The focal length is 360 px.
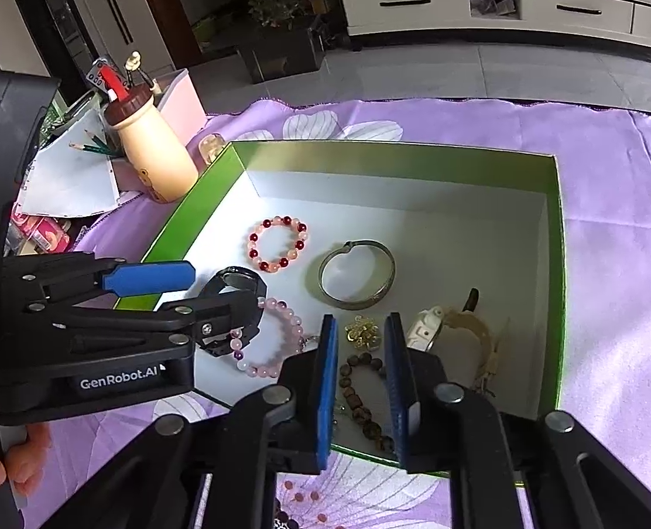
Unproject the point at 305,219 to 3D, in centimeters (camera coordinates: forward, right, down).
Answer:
(33.1, -1.9, -4.1)

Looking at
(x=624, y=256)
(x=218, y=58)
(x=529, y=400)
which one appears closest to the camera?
(x=529, y=400)

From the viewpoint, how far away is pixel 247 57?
154.2cm

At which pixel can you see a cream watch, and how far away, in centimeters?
(458, 320), 21.2 centimeters

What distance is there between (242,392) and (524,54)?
173.3 cm

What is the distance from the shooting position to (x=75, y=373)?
8.5cm

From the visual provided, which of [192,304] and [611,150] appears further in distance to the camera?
[611,150]

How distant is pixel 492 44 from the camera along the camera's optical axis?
136.2 cm

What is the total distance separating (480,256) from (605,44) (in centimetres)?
183.2

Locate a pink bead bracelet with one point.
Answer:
[271, 339]

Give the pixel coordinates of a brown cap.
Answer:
(129, 105)

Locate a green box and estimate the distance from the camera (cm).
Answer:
[560, 262], 16.0 cm

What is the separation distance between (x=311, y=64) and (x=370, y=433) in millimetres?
1701

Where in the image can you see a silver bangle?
(356, 273)

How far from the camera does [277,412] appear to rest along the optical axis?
77 mm

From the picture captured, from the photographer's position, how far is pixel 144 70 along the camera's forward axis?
7.537 ft

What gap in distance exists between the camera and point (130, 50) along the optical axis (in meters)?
2.151

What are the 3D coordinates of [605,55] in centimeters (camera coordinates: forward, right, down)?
(113.1, 134.2, -99.8)

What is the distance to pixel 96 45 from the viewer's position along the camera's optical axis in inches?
84.95

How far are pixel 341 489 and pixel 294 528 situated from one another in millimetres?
42

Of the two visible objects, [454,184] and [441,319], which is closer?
[441,319]

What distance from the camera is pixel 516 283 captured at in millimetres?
235

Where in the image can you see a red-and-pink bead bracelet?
[277, 244]
